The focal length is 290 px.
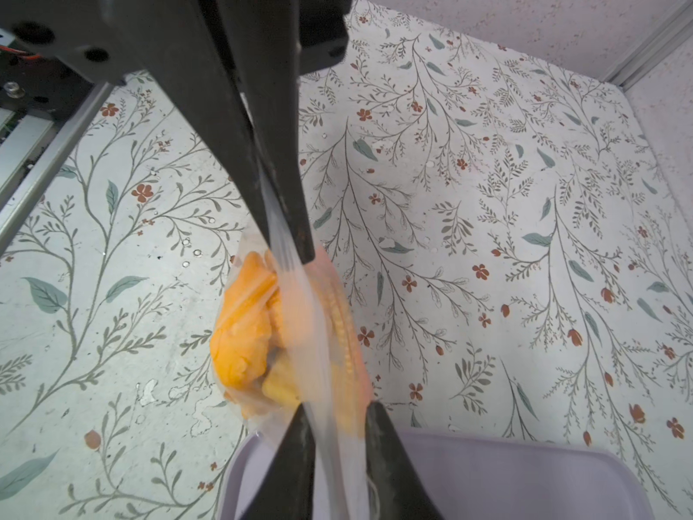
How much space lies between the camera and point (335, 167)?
0.298 m

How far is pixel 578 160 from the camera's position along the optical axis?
0.402m

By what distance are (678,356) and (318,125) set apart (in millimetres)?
438

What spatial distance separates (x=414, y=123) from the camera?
353 millimetres

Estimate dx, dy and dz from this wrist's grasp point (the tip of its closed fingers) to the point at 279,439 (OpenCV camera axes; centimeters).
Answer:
(-4.1, 5.5, 8.7)

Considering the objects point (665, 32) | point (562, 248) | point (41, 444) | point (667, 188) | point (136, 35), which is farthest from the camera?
point (665, 32)

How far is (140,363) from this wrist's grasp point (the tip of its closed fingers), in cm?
17.0

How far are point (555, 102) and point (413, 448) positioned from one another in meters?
0.506

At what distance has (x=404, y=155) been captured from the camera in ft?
1.077

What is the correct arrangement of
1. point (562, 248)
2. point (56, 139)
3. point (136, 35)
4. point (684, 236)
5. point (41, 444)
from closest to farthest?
1. point (136, 35)
2. point (41, 444)
3. point (56, 139)
4. point (562, 248)
5. point (684, 236)

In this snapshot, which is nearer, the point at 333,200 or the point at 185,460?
the point at 185,460

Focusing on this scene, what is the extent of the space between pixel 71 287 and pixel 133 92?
0.186 metres

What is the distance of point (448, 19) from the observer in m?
0.513

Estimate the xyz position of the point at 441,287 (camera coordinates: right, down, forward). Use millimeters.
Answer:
(88, 24, 273)

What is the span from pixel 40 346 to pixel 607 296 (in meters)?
0.496

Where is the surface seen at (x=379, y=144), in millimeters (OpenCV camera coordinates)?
(37, -122, 327)

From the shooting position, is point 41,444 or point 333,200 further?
point 333,200

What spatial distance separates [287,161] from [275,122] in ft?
0.035

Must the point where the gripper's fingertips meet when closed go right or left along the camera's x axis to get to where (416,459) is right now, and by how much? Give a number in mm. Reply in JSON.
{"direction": "right", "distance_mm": 51}

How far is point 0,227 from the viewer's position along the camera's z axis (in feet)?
0.672

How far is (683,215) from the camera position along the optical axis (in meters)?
0.419

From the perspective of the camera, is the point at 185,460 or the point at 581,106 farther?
the point at 581,106

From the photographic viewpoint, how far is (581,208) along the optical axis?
14.30 inches

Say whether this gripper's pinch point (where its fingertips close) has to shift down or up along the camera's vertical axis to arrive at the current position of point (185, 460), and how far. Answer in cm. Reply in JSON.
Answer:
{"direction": "down", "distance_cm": 6.8}

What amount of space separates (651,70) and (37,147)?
0.868 metres

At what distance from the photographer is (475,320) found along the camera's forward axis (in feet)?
0.877

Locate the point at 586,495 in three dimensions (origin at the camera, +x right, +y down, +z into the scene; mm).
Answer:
(183, 168, 228)
